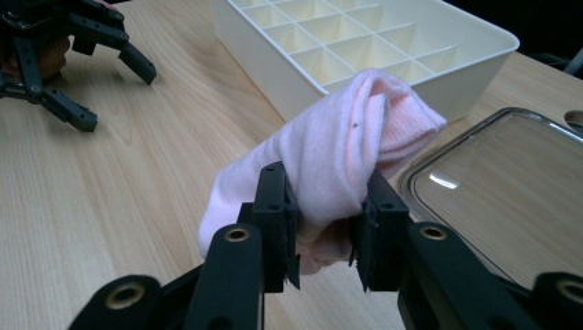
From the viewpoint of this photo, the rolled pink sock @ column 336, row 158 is 80 millimetres away.
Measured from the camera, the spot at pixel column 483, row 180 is 248 millimetres away.
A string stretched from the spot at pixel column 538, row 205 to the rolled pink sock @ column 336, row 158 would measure 242 millimetres.
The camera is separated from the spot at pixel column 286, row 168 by 95 millimetres.
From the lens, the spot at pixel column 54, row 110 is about 249 millimetres away.
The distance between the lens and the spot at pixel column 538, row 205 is 234 millimetres.
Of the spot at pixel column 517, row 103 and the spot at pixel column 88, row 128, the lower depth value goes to the spot at pixel column 88, row 128.
